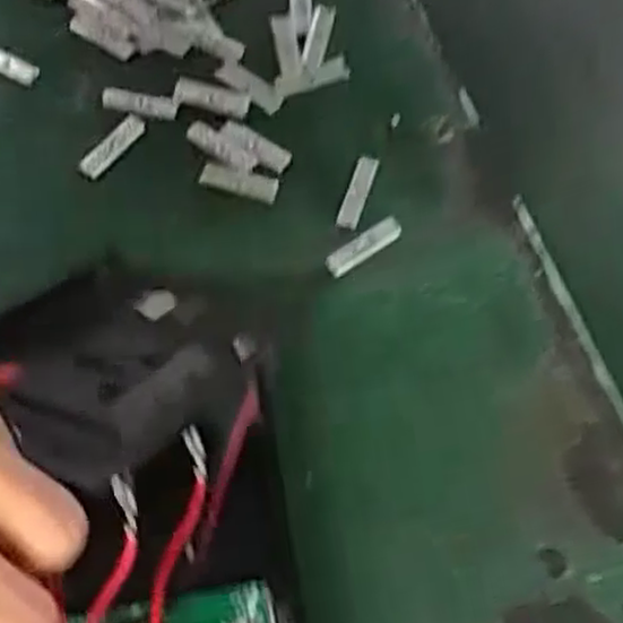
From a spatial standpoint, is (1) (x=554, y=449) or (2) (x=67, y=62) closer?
(1) (x=554, y=449)

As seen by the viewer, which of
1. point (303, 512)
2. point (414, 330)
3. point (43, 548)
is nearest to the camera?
point (43, 548)

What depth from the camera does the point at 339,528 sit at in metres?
0.259

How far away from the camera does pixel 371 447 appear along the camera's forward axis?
0.268m

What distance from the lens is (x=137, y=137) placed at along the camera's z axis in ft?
1.044

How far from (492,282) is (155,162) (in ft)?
0.452

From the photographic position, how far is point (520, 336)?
0.947ft

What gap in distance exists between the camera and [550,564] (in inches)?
10.22

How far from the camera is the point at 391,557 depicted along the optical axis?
0.257m

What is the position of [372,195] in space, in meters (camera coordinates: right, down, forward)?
(0.023, -0.044, 0.309)

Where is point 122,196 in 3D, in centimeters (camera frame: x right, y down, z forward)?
(-7.3, -4.4, 31.2)

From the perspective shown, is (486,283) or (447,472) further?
(486,283)

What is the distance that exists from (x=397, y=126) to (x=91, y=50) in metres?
0.129

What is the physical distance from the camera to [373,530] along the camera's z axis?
0.260 m

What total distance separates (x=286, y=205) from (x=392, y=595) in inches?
5.79

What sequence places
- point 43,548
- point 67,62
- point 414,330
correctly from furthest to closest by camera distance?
point 67,62
point 414,330
point 43,548

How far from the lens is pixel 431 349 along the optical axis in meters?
0.283

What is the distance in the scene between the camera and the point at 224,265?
11.53 inches

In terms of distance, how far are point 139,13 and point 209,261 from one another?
11.7cm

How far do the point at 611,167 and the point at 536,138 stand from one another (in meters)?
0.097

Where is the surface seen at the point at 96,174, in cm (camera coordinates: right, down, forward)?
(-8.4, -5.3, 31.4)

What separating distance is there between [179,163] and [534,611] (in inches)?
8.14
